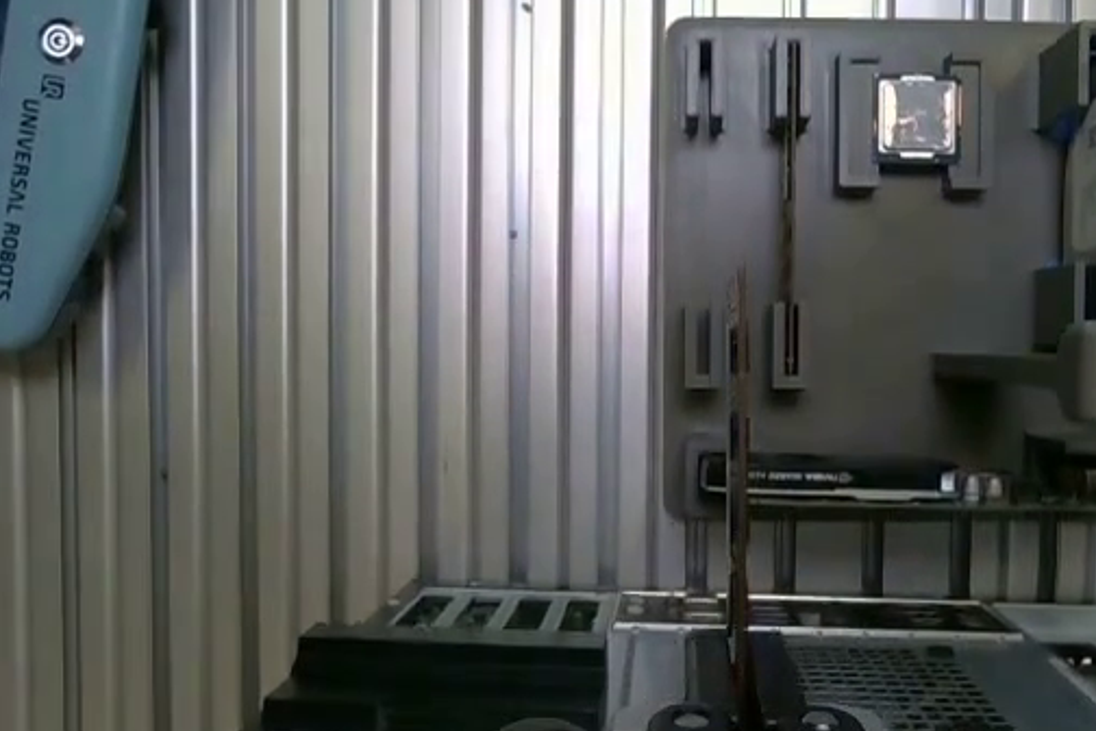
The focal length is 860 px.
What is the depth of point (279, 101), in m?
0.367
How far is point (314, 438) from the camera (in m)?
0.373
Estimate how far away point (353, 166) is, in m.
0.369
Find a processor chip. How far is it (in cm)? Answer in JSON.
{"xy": [918, 105], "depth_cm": 35.4}
